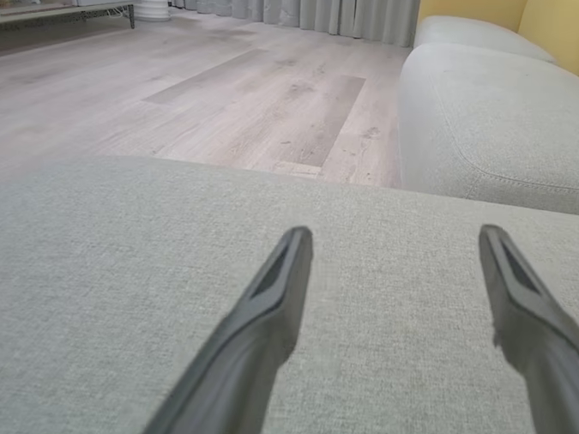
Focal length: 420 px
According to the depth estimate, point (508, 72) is 37 inches from the camera.
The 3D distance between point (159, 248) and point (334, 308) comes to 5 inches.
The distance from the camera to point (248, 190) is 14 inches.
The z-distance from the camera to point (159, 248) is 11 inches.
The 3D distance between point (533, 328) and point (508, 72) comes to 42 inches.
